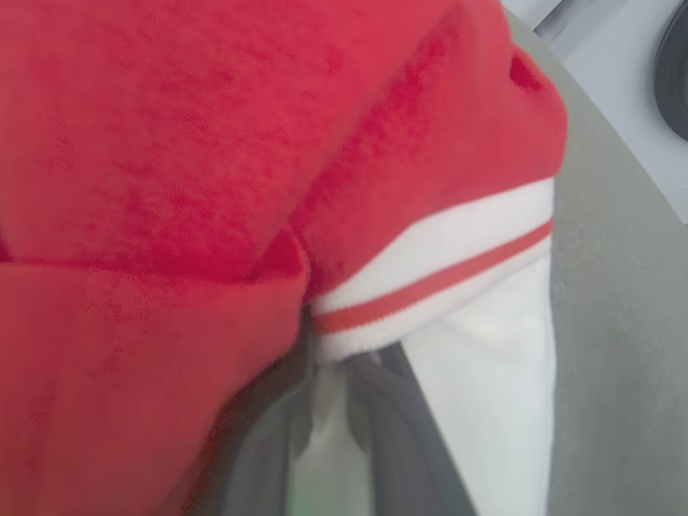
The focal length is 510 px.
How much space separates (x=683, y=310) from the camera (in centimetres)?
38.0

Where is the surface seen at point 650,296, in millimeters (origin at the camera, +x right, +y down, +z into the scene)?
(226, 28, 369)

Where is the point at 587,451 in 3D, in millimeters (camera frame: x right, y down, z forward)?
(126, 100, 257)

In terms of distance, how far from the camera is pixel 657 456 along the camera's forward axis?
28.2 cm

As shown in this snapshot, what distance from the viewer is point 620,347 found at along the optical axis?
0.316 metres

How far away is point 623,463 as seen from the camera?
26.6 cm

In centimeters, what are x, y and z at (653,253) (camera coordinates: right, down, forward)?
(25.0, -0.3, 40.4)

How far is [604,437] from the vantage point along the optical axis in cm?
26.9

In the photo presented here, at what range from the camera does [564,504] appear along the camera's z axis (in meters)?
0.231

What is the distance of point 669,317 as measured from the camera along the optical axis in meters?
0.364

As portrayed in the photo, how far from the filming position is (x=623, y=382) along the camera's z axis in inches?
11.83

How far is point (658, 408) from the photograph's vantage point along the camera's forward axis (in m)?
0.304
